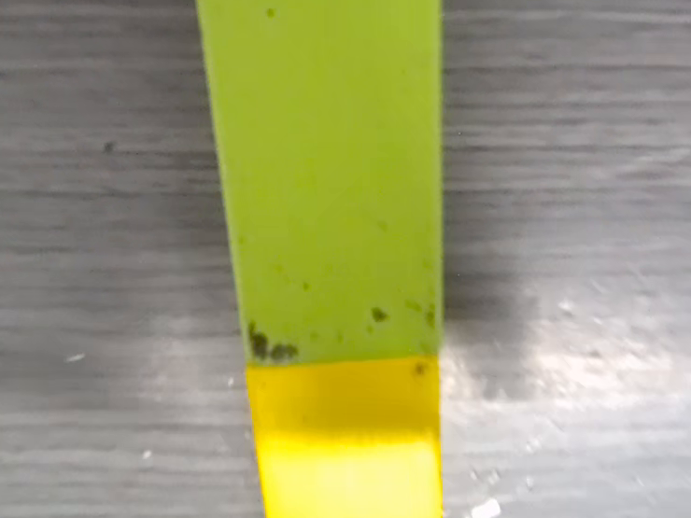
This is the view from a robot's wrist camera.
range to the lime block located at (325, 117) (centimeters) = 8.2
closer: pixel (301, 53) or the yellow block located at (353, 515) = pixel (301, 53)
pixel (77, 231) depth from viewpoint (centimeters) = 10.1
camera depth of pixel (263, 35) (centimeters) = 7.9
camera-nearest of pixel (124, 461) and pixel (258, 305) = pixel (258, 305)
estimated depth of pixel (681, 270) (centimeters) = 10.5
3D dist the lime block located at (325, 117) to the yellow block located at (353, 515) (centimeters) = 6.1
